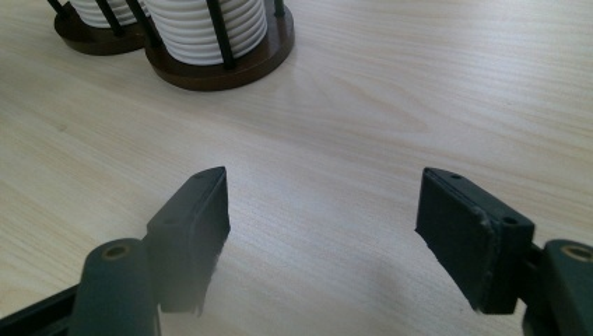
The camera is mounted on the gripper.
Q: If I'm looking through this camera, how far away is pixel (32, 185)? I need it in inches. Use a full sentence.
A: From where the picture was taken, pixel (32, 185) is about 7 inches away.
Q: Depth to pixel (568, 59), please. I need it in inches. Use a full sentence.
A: Pixel (568, 59) lies at roughly 8 inches from the camera.
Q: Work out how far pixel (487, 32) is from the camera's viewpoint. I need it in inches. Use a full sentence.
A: Measured from the camera, pixel (487, 32) is 8 inches away.
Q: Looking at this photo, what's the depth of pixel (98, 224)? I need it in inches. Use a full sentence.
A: In this image, the depth of pixel (98, 224) is roughly 6 inches.
